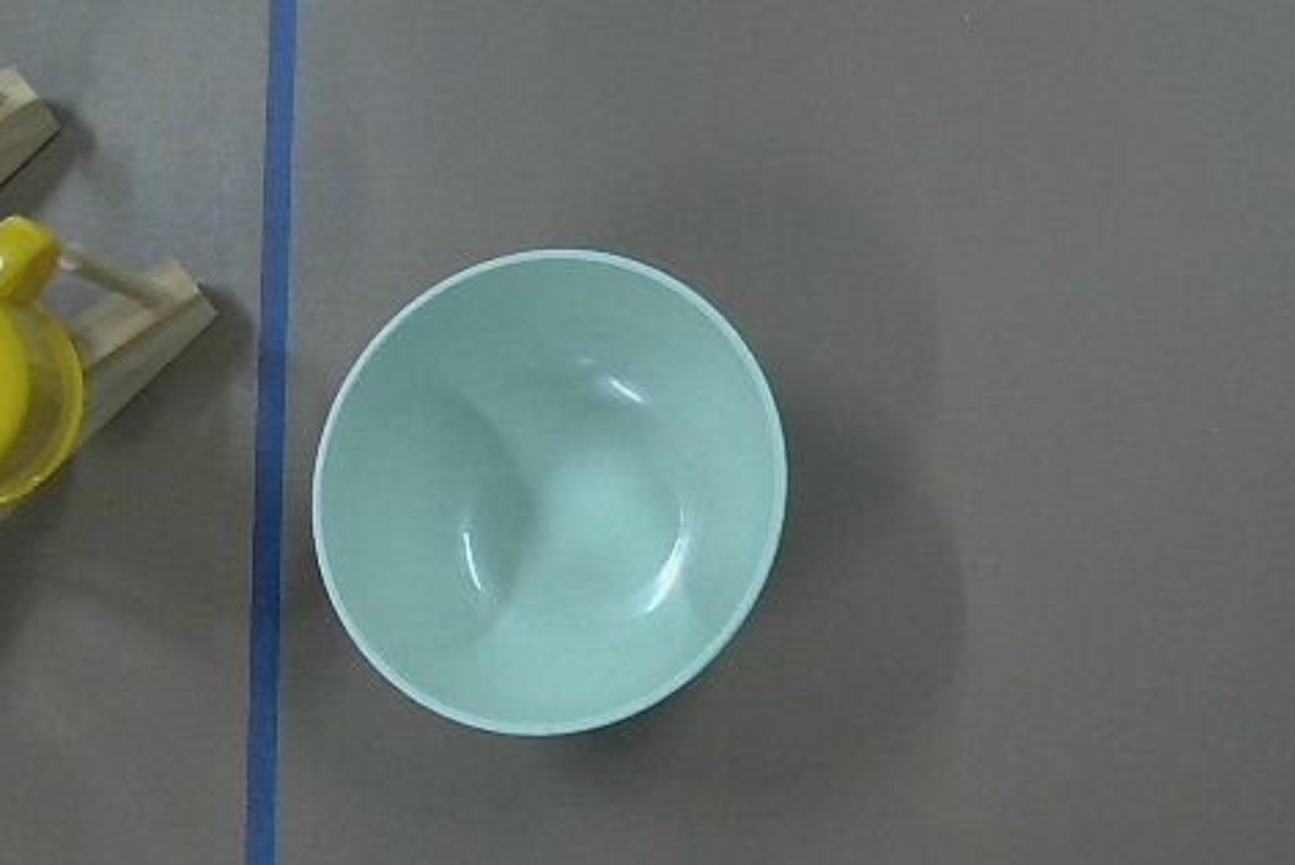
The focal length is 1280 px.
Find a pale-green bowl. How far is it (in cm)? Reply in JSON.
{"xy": [555, 476], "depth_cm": 40.1}
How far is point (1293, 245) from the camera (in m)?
0.381
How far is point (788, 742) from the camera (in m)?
0.382
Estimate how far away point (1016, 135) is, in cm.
40.1
